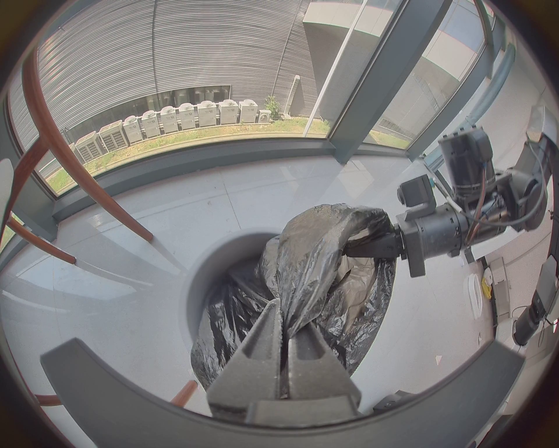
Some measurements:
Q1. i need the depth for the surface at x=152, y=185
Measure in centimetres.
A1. approximately 44.7 centimetres

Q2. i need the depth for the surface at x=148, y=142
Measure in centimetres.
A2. approximately 39.6 centimetres

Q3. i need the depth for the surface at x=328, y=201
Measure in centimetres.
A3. approximately 64.0 centimetres

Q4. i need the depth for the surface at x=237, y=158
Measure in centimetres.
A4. approximately 57.0 centimetres

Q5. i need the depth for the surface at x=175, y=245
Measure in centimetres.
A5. approximately 38.9 centimetres

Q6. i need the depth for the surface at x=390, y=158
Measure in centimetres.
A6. approximately 117.9 centimetres

